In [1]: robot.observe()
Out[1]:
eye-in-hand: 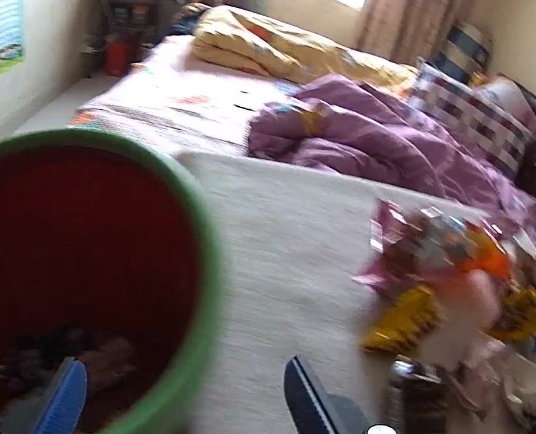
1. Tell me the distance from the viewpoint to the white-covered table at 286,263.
~29.4 centimetres
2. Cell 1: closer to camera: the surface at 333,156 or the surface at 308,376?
the surface at 308,376
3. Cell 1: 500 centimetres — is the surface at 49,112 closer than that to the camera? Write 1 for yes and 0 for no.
1
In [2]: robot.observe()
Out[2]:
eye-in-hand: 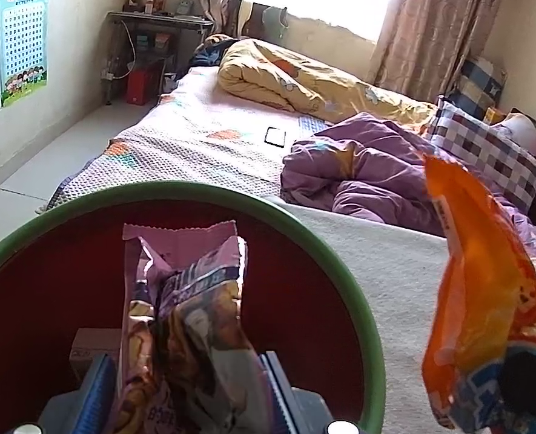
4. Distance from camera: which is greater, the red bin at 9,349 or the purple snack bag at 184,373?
the red bin
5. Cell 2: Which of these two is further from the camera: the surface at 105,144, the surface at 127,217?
the surface at 105,144
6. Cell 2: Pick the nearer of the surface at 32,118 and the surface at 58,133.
the surface at 32,118
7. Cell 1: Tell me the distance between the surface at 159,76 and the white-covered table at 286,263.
~136.4 centimetres
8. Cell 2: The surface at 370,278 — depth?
~34.0 centimetres
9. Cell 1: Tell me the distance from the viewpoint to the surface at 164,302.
~24.9 centimetres
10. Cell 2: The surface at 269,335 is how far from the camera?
~25.9 centimetres
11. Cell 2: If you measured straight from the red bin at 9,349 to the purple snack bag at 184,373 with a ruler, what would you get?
~16.8 centimetres
